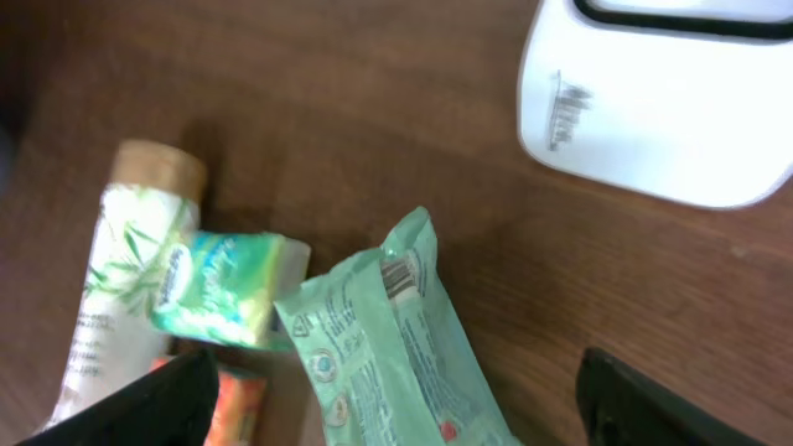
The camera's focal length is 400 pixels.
A person stands in front of the camera, facing it. Which of their hands, left or right, is nearer to the white barcode scanner near column 657, row 78?
Left.
When the white barcode scanner near column 657, row 78 and the green packet near column 369, row 320 are slid together sideways, which edge of the green packet near column 369, row 320 makes contact, right or left?
Right.
